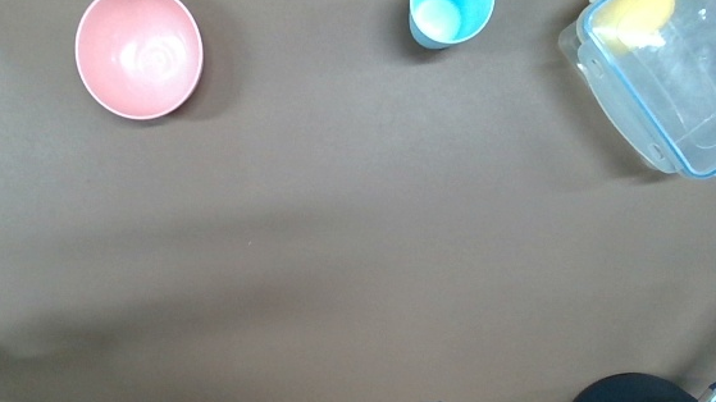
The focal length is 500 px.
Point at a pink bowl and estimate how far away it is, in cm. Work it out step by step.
Location: (140, 49)
Endpoints: (76, 50), (201, 50)
Size in the image = 201 - 76 = 125 px
Real size ≈ 13.1 cm
Distance = focal length · real size / size in the image = 500 · 13.1 / 125 = 52.4 cm
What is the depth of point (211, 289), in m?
0.59
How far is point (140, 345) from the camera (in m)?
0.61
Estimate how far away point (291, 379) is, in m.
0.60
